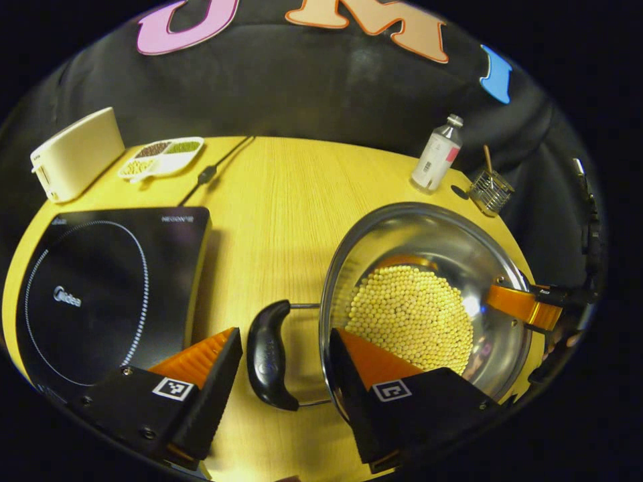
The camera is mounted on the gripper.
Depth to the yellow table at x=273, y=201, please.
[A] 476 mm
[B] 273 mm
[B] 273 mm
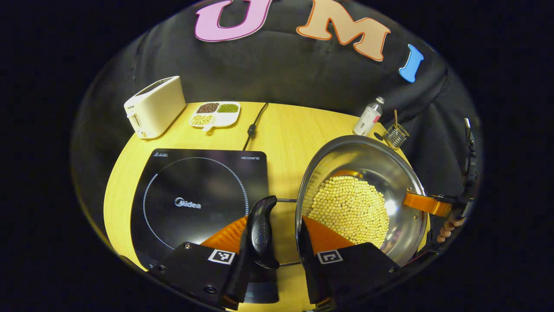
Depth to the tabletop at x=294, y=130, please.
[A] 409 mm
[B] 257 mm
[A] 409 mm
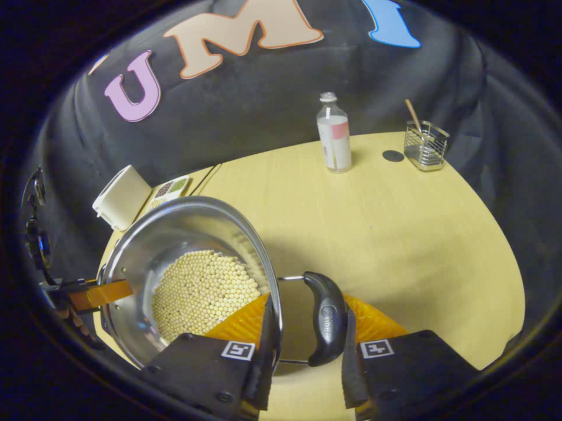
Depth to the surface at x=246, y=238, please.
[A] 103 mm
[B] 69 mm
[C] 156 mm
[C] 156 mm
